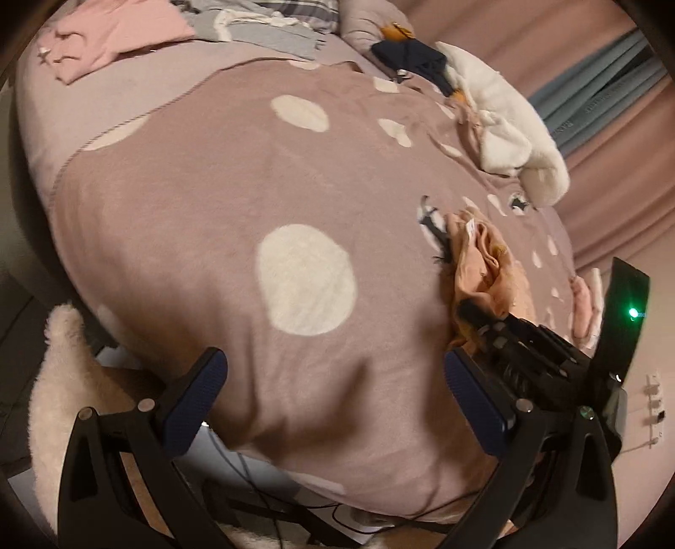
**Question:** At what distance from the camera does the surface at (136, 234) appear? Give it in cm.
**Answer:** Approximately 10.3 cm.

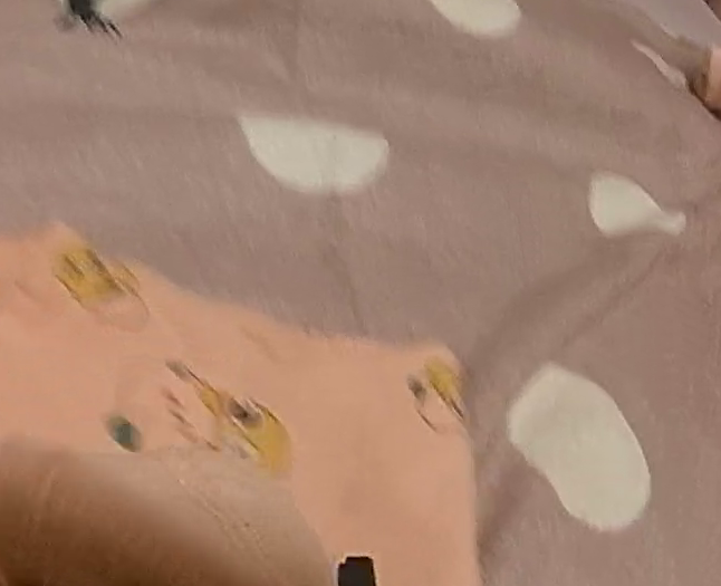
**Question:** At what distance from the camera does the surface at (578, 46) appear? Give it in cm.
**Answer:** Approximately 38.3 cm.

